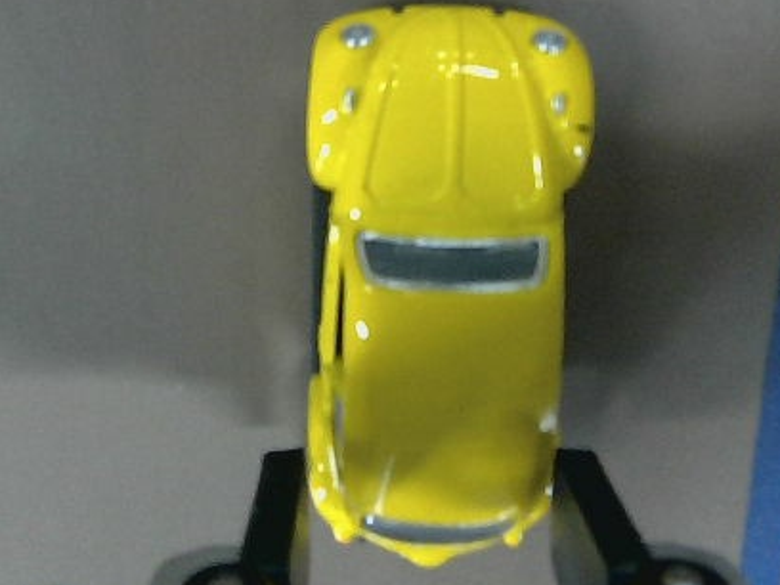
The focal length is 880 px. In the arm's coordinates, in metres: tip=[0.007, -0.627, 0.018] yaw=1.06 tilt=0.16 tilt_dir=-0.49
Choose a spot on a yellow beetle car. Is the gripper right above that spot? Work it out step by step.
Yellow beetle car: at (440, 270)
Where the gripper would land: (438, 493)
Gap right in the picture: about 0.000 m
Gap up in the picture: about 0.048 m
Picture right, in the arm's axes = (cos(yaw), sin(yaw)) = (cos(1.06), sin(1.06)) = (0.489, 0.872)
Picture up, in the arm's axes = (-sin(yaw), cos(yaw)) = (-0.872, 0.489)
Move = gap right * picture right + gap up * picture up = 0.000 * (0.489, 0.872) + 0.048 * (-0.872, 0.489) = (-0.042, 0.023) m
Target = tip + move = (0.007, -0.627) + (-0.042, 0.023) = (-0.035, -0.604) m
Distance to move = sqrt((-0.042)^2 + 0.023^2) = 0.048 m
Lined up (within 0.02 m)? 0.048 >= 0.02, so no
